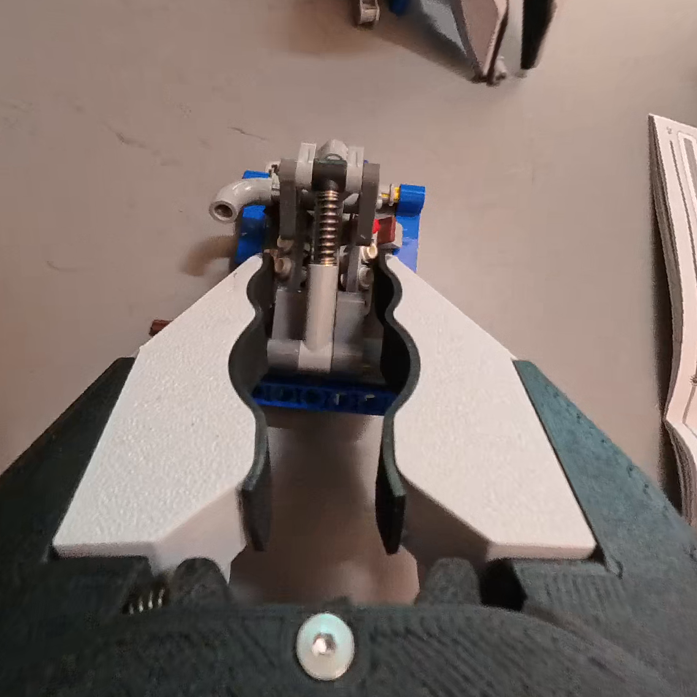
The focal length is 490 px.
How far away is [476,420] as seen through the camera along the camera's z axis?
3.27 inches

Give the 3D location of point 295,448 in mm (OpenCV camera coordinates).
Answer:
(-17, 30, 156)

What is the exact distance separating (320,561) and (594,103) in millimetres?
215

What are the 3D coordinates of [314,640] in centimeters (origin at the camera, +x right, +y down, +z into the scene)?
(-0.4, 3.0, 5.5)

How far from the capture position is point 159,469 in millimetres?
73

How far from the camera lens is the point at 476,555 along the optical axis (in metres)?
0.067

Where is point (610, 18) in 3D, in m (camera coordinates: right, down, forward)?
(0.123, -0.157, 0.226)

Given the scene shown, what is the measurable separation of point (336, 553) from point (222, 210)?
0.106 m

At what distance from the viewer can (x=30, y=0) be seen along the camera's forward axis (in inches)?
6.37

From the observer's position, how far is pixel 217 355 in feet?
0.304

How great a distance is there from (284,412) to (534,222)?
122 mm

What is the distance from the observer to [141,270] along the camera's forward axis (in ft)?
0.508

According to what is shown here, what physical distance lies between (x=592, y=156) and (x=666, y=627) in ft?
0.644

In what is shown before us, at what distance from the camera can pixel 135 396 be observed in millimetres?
84

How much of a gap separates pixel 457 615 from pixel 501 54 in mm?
218

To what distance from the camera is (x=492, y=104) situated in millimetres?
201

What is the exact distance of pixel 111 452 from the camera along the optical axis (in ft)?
0.244
